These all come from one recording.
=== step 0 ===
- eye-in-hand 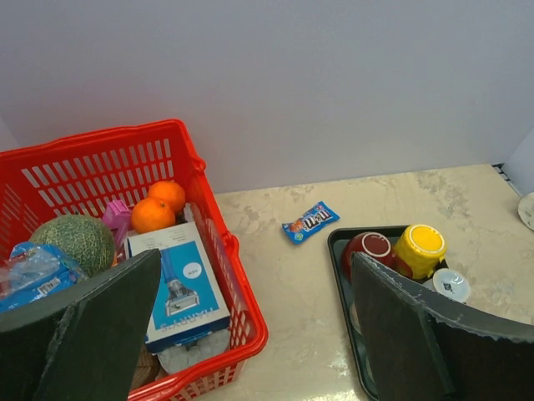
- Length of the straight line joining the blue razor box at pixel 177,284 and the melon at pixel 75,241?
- 16.0 cm
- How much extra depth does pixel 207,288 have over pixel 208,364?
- 15.4 cm
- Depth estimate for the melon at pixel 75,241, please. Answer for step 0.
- 46.9 cm
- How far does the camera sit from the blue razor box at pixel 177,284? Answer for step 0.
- 48.7 cm
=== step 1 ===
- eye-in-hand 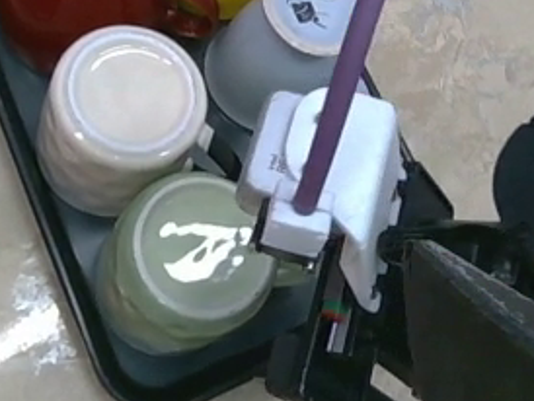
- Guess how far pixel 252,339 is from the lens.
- 46.0 cm
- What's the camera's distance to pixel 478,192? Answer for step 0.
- 84.9 cm
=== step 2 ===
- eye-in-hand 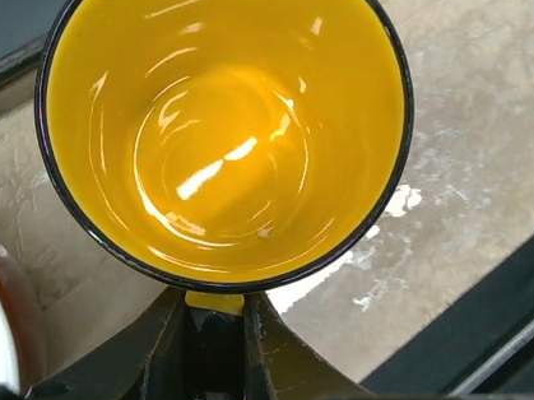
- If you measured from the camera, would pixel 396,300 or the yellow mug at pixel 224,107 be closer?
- the yellow mug at pixel 224,107
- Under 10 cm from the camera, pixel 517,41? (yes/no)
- no
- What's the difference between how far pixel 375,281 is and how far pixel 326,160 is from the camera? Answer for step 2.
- 5.9 cm
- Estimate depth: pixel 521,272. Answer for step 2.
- 22.4 cm
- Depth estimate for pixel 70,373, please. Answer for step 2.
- 8.0 cm
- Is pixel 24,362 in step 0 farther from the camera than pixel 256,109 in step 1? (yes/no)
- no
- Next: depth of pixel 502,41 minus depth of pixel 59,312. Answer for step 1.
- 16.8 cm
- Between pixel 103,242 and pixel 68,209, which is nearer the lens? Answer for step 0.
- pixel 103,242
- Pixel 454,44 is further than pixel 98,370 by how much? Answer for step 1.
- 17.6 cm
